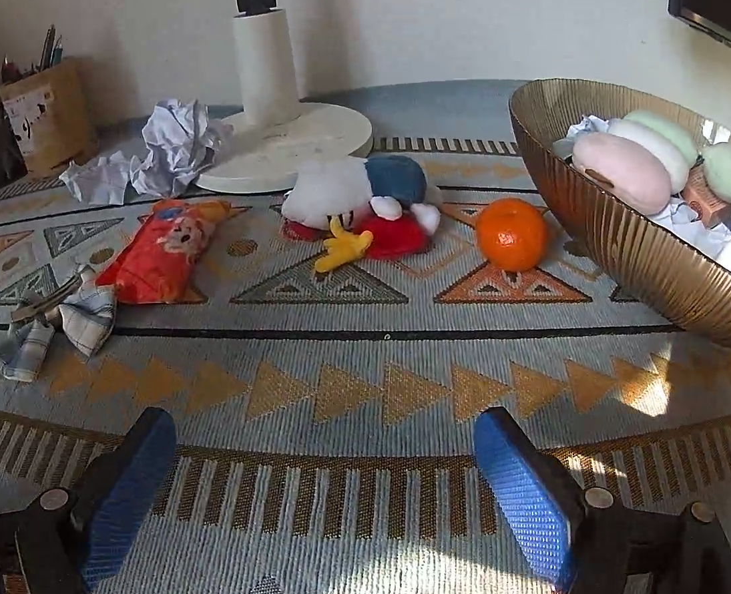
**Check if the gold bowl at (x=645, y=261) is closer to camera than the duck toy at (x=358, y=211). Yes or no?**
Yes

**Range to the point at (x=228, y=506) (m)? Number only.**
0.125

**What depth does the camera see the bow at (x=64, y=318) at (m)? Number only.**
0.175

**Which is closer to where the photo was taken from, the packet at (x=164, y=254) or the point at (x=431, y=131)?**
packet at (x=164, y=254)

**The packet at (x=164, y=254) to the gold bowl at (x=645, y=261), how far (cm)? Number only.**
22.1

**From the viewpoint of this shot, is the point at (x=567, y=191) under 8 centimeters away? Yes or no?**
No

